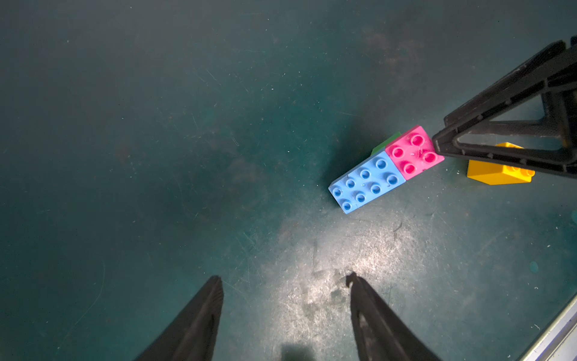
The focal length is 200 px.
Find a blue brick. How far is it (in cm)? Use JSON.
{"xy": [375, 176], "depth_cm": 17.4}
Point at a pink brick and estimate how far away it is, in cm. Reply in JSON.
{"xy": [413, 155], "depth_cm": 16.2}
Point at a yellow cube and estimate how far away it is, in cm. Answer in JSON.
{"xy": [491, 173], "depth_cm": 21.3}
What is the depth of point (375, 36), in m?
0.247
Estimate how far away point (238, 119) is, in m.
0.221
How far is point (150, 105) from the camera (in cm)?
21.5
